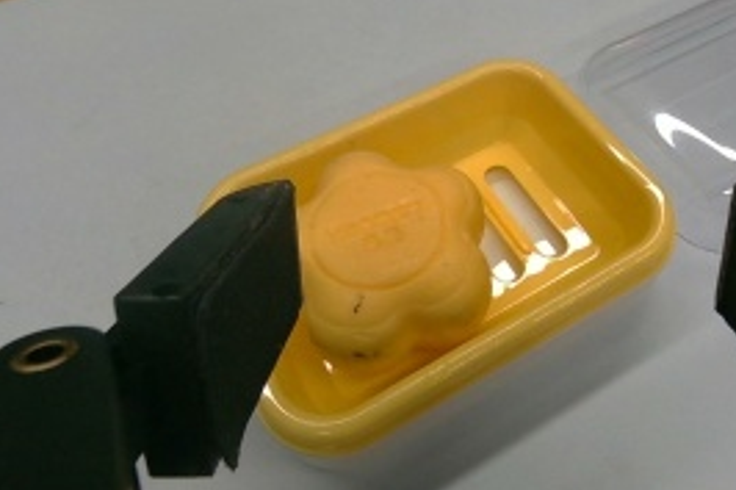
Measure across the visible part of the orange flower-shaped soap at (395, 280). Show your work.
Actual size ~ 5.4 cm
Opposite edges: (391, 165), (398, 356)
Apparent size = sqrt((398 - 391)**2 + (356 - 165)**2) = 191 px
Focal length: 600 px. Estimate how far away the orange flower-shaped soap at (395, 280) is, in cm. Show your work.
Distance = focal length * actual size / apparent size = 600 * 5.4 / 191 = 17.0 cm
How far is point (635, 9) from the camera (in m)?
0.28
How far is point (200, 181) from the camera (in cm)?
23.3
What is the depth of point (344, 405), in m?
0.16
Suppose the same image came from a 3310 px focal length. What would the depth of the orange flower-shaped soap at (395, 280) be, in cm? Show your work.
Distance = focal length * actual size / apparent size = 3310 * 5.4 / 191 = 93.6 cm
